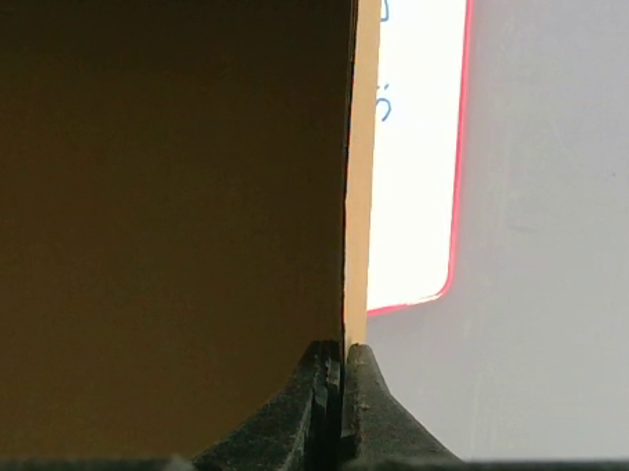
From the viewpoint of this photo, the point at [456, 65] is 556 mm away.
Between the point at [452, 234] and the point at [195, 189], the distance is 445 mm.
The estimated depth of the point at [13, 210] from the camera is 203 mm.
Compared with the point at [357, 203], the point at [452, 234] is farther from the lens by 439 mm.
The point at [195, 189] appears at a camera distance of 194 mm.
